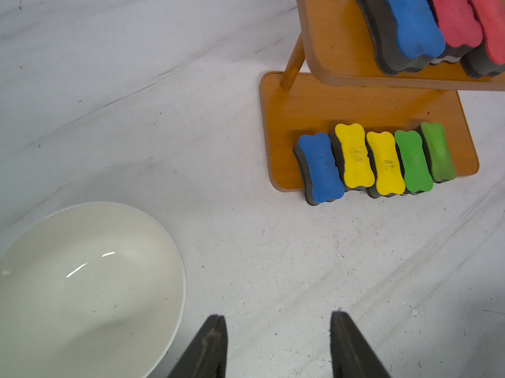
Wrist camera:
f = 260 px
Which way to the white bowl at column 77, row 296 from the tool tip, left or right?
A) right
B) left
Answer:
B
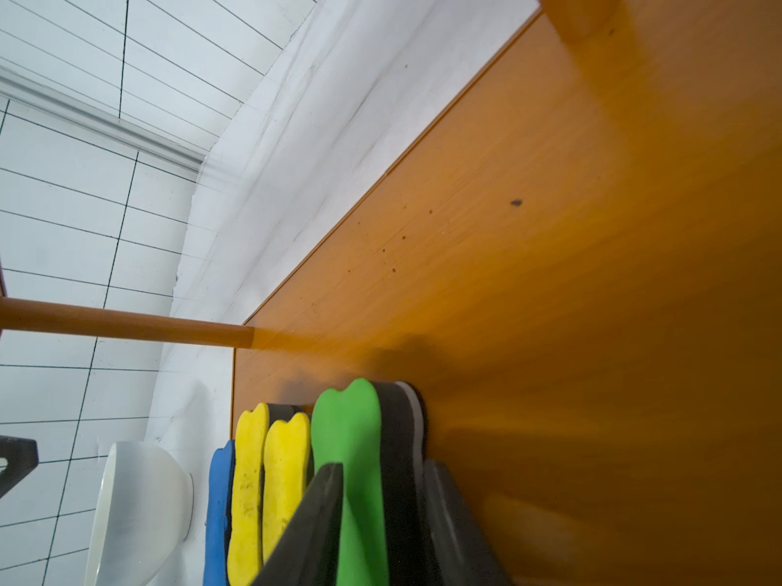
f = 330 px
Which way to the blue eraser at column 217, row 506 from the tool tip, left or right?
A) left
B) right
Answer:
A
